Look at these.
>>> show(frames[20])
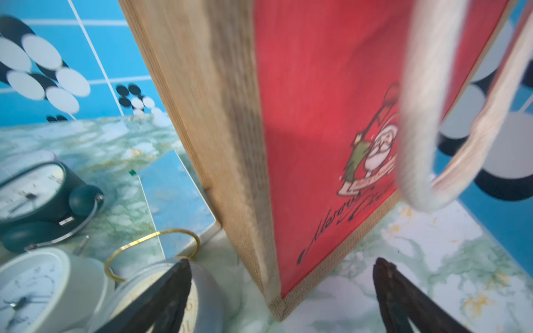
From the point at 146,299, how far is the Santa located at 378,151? 0.148 metres.
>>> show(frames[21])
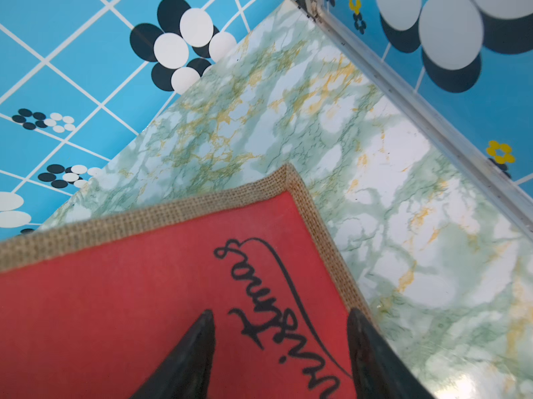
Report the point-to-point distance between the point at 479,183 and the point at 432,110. 0.107 metres.
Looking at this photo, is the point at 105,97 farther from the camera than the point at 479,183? Yes.
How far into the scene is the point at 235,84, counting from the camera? 0.383 metres.
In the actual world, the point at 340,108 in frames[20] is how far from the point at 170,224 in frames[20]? 0.239 metres.
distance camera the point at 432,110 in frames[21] 0.290 metres.
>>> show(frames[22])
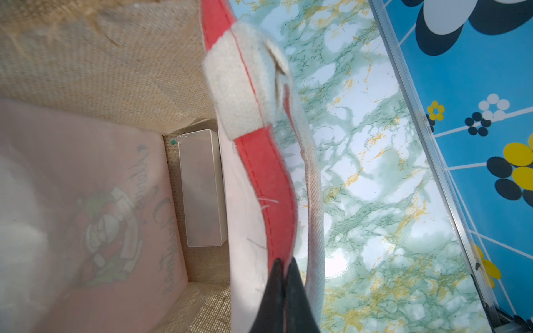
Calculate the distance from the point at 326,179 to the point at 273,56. 0.239 metres.
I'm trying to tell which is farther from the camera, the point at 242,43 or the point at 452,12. The point at 452,12.
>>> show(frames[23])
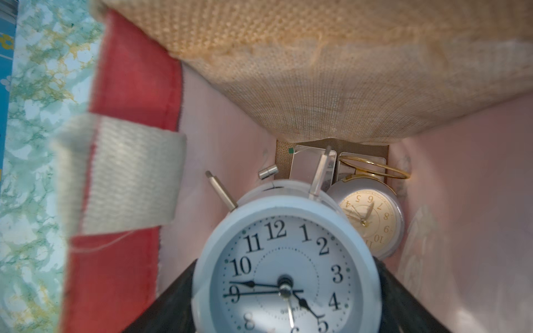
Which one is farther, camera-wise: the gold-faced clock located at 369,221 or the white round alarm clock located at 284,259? The gold-faced clock.
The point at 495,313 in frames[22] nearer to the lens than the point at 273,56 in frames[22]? No.
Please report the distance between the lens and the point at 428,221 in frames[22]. 0.288 metres.
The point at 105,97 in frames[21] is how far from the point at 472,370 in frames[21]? 0.609 metres.
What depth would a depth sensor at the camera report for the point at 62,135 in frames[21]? 0.411 metres.
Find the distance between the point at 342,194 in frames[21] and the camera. 0.287 metres.
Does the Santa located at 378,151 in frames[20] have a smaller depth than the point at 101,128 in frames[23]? No.
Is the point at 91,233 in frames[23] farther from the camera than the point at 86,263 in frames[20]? No.
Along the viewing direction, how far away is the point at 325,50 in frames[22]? 0.306 metres.
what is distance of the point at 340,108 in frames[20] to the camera 0.078 metres.
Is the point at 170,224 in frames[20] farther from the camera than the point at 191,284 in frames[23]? Yes.
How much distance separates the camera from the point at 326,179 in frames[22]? 0.293 metres.
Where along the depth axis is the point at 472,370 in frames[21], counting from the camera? 0.213 metres.
